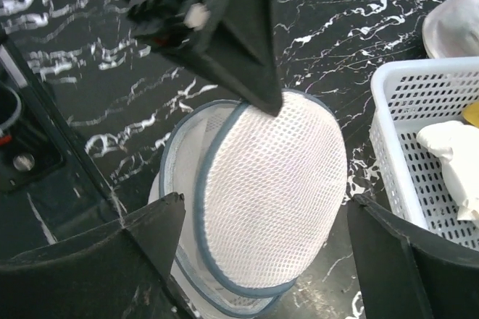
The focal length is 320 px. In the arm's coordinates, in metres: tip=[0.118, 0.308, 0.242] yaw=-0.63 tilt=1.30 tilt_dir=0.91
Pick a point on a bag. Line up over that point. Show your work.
Bag: pixel (475, 26)
Spot straight below the gripper: (255, 233)
Offset right in the picture ≈ 0.291 m
Offset up in the picture ≈ 0.292 m
Picture right, in the arm's axes = (cos(yaw), sin(yaw)) = (cos(-0.63), sin(-0.63)) = (0.808, -0.589)
Picture up, in the arm's axes = (-sin(yaw), cos(yaw)) = (0.589, 0.808)
Move = offset right · picture right + offset up · picture up = 0.291 · (0.808, -0.589) + 0.292 · (0.589, 0.808) = (0.407, 0.065) m
New position = tip + move = (0.118, 0.308) + (0.407, 0.065) = (0.525, 0.373) m
Length of the move = √(0.407² + 0.065²) = 0.412 m
Lined up already (within 0.02 m)? 0.412 ≥ 0.02, so no
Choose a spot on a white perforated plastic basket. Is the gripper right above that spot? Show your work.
White perforated plastic basket: pixel (423, 89)
Spot straight below the gripper: (255, 233)
Offset right in the picture ≈ 0.211 m
Offset up in the picture ≈ 0.200 m
Picture right, in the arm's axes = (cos(yaw), sin(yaw)) = (cos(-0.63), sin(-0.63)) = (0.808, -0.589)
Picture up, in the arm's axes = (-sin(yaw), cos(yaw)) = (0.589, 0.808)
Move = offset right · picture right + offset up · picture up = 0.211 · (0.808, -0.589) + 0.200 · (0.589, 0.808) = (0.288, 0.037) m
New position = tip + move = (0.118, 0.308) + (0.288, 0.037) = (0.406, 0.345) m
Length of the move = √(0.288² + 0.037²) = 0.290 m
Lined up (within 0.02 m)? 0.290 ≥ 0.02, so no
